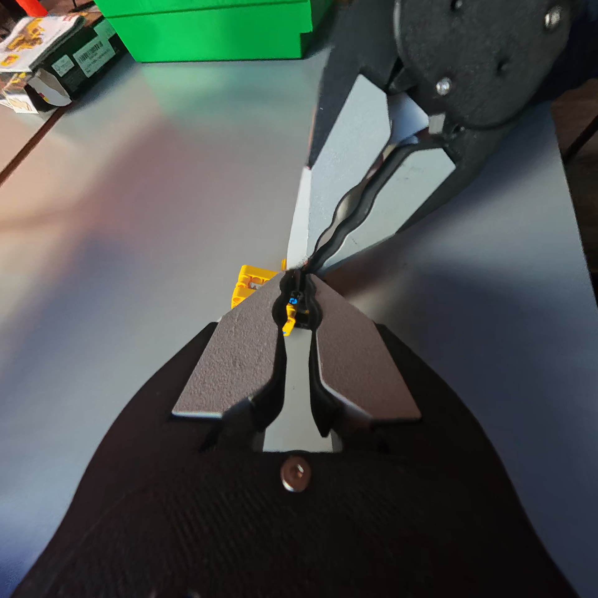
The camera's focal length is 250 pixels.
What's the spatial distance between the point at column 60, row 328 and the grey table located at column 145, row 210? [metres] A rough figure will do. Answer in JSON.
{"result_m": 0.13}

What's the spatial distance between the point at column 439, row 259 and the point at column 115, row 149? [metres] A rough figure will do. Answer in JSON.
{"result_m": 0.37}

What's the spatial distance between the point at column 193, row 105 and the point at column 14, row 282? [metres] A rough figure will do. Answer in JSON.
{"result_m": 0.27}

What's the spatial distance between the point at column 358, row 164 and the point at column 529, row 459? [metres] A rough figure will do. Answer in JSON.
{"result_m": 0.18}

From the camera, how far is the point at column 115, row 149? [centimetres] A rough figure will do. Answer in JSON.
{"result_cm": 30}

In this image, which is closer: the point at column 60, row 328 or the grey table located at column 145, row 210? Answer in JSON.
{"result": "point at column 60, row 328"}

